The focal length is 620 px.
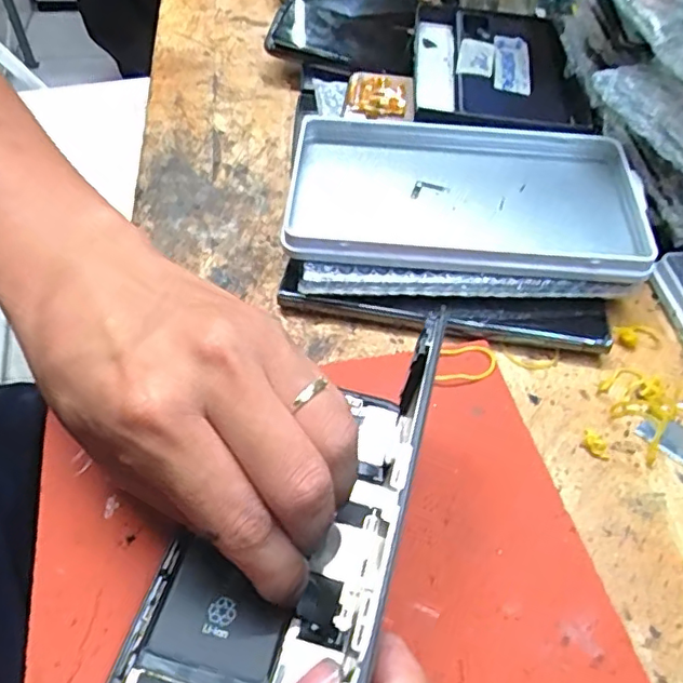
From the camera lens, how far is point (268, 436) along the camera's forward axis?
187mm

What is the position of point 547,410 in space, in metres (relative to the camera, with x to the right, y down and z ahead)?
(0.095, 0.032, 0.288)

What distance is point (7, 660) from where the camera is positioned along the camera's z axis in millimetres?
330

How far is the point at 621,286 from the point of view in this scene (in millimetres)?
302

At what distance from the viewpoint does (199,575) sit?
22.5cm

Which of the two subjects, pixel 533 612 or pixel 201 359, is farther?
pixel 533 612

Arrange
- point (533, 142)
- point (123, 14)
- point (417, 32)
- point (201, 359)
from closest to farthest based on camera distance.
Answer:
point (201, 359) → point (533, 142) → point (417, 32) → point (123, 14)

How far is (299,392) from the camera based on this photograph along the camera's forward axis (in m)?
0.203

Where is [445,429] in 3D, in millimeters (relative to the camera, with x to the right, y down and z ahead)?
(45, 38, 269)

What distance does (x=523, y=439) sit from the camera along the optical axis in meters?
0.271

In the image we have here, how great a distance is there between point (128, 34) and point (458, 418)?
1379 millimetres

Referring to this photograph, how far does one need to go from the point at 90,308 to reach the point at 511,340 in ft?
0.639

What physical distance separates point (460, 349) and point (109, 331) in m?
0.168

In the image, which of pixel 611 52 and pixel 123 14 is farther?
pixel 123 14

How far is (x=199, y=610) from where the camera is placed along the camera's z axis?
218 mm

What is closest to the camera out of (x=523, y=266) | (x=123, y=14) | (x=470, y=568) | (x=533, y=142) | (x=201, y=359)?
(x=201, y=359)

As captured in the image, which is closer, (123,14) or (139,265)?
(139,265)

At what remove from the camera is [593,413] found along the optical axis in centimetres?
28.7

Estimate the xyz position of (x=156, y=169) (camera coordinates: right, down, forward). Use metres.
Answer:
(-0.116, -0.107, 0.388)

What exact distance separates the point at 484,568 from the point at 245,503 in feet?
0.336

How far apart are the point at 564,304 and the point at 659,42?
133 millimetres

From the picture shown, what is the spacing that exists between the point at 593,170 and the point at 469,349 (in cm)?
14.1

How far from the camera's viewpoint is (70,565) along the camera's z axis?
0.227m
